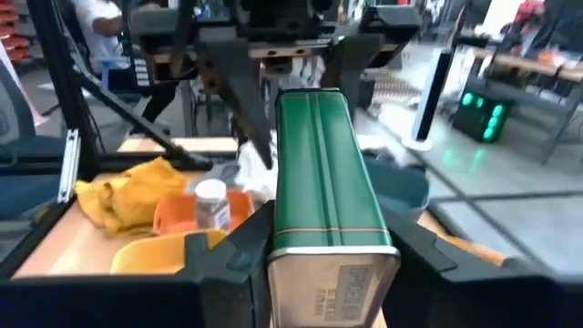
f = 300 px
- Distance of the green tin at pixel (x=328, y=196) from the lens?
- 8.2 cm.
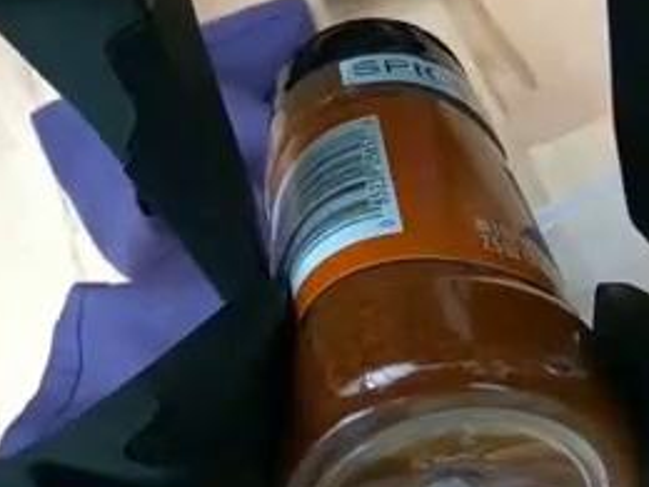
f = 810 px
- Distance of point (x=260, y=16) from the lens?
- 34.4 cm.
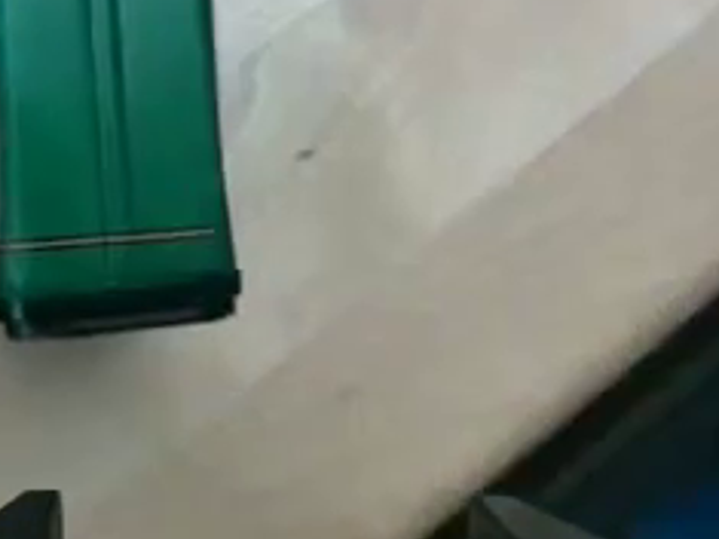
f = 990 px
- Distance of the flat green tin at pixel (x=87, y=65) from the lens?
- 11.7 cm.
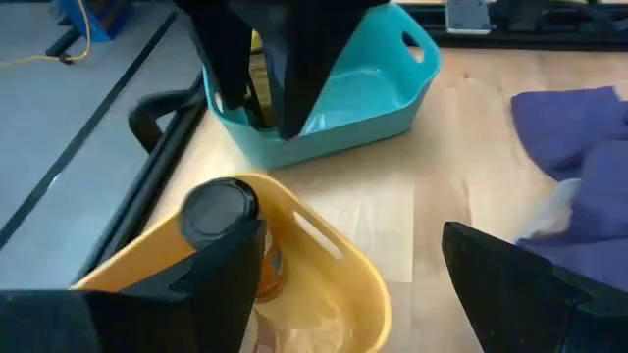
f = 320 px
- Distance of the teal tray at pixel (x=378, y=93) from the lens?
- 36.4 cm.
